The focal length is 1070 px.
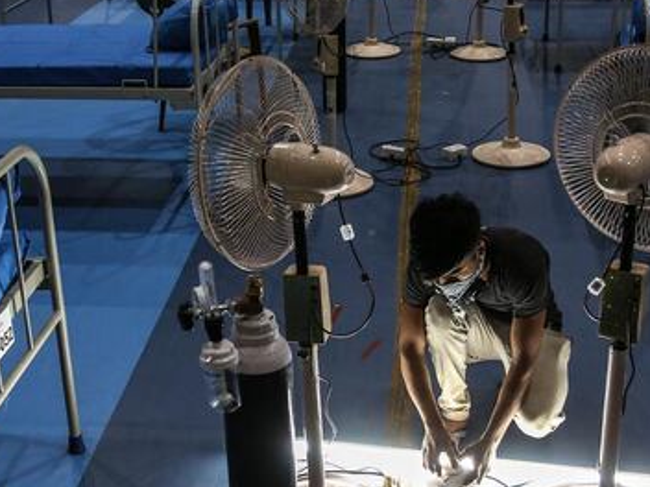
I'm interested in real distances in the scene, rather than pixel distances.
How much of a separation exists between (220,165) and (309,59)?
5.59 m

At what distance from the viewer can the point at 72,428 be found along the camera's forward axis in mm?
3323

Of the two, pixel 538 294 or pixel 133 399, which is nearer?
pixel 538 294

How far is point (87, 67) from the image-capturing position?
5.08m

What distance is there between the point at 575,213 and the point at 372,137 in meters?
1.52

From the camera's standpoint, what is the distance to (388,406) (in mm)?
3519

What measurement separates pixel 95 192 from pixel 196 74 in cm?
93

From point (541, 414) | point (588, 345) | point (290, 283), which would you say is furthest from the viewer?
point (588, 345)

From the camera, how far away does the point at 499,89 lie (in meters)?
6.95

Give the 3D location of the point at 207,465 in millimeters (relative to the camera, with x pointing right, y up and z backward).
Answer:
(-356, -680, -3263)

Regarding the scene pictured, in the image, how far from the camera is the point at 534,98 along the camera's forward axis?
6.77 metres

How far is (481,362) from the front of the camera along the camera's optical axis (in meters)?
3.67

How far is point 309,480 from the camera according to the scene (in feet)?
9.75

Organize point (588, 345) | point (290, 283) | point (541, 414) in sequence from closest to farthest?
point (290, 283) → point (541, 414) → point (588, 345)

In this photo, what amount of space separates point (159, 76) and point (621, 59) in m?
2.96

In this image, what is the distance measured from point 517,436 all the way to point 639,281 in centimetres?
105

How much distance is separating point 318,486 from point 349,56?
17.0 feet

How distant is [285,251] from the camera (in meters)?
2.57

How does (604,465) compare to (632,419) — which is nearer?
(604,465)

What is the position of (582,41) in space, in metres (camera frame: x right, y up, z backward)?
(1.99, 1.56, -8.19)

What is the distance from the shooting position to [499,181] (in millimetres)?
5410

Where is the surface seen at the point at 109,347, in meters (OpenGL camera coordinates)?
(-0.79, -0.39, -3.98)

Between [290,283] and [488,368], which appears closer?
[290,283]
